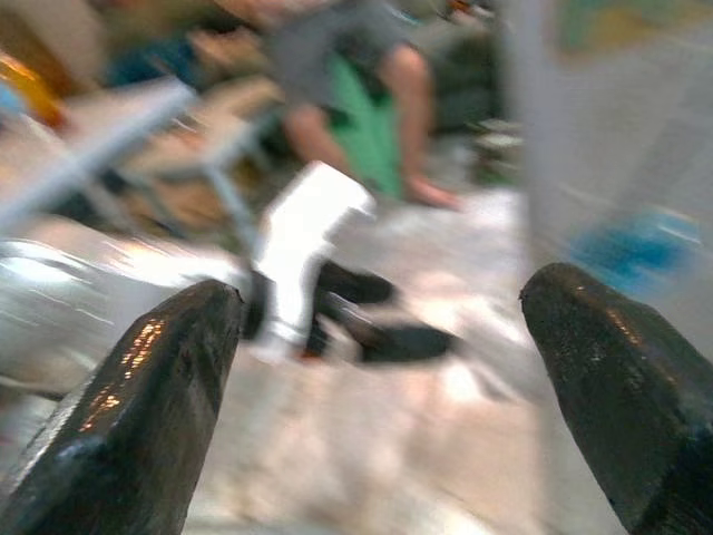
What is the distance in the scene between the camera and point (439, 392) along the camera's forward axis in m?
0.972

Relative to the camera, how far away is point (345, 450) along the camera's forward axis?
92.3cm

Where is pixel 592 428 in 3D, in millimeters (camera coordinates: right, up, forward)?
(41, -30, 79)

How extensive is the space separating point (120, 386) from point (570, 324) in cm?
7.6

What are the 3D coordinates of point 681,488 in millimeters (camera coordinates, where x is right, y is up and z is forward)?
(43, -30, 60)

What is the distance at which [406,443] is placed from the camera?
3.003 ft

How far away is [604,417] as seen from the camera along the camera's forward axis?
75mm

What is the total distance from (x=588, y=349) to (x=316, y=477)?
0.928 meters

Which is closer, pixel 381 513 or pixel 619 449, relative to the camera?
pixel 619 449

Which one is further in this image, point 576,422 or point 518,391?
point 518,391

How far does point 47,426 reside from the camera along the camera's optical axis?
62 millimetres

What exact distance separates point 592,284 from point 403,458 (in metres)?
0.901

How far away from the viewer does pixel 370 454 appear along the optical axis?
909mm

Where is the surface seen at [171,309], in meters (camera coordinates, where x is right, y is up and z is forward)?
(-0.033, -0.009, 0.081)

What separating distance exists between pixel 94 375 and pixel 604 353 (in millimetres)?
80

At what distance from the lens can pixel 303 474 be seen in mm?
909

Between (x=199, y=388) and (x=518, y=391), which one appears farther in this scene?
(x=518, y=391)

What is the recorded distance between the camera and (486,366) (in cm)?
98.4

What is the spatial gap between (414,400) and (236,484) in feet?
1.343

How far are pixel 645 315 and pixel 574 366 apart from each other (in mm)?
16

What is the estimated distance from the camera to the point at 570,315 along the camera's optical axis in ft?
0.275
